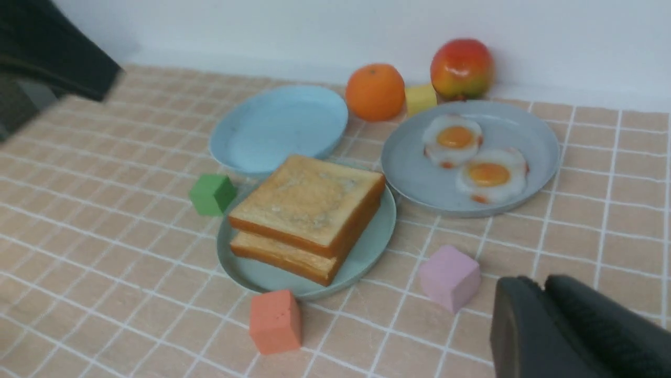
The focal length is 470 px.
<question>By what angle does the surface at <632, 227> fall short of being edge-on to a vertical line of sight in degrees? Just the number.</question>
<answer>90</answer>
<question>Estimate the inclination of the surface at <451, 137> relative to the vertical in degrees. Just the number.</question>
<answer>85</answer>
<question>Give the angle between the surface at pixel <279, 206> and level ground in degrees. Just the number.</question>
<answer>4</answer>
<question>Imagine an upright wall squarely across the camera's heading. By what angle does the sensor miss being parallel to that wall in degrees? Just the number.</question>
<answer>40</answer>
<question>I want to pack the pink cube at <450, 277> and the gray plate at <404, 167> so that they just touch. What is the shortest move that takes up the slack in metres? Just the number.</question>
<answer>0.06</answer>
